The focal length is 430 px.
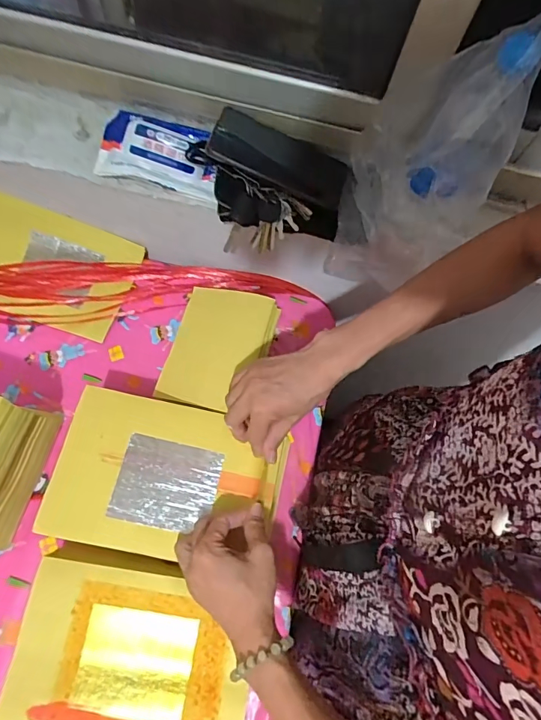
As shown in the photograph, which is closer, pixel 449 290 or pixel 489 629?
pixel 489 629

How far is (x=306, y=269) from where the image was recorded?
24.47 inches

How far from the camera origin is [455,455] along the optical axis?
0.903ft

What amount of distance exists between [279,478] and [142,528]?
18.4 centimetres

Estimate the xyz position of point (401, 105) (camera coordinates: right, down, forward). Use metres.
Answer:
(0.124, -0.242, 0.410)

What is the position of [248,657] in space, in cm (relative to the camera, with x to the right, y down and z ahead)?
(-1.8, 23.8, 34.5)

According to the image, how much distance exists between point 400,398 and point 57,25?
573mm

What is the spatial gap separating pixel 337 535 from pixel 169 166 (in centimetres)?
46.4

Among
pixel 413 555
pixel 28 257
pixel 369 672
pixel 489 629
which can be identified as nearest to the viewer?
pixel 489 629

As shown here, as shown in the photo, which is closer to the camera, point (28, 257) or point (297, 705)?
point (297, 705)

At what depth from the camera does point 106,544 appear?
44.9cm

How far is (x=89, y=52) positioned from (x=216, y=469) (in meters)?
0.51

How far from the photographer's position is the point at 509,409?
0.23 meters

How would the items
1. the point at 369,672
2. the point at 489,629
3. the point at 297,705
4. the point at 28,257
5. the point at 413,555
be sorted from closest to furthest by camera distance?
the point at 489,629 → the point at 413,555 → the point at 297,705 → the point at 369,672 → the point at 28,257

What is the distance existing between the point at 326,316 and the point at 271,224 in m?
0.18

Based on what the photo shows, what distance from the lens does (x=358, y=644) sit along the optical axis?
37.9cm

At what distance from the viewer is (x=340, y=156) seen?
55.6 cm

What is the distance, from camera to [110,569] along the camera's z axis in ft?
1.47

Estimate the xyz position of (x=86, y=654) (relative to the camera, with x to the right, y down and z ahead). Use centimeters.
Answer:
(-18.0, 28.9, 42.3)

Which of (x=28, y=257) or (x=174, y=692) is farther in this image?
(x=28, y=257)

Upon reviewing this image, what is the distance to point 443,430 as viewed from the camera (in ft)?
0.96

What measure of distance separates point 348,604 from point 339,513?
0.252 ft

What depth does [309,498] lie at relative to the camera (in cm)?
55.9
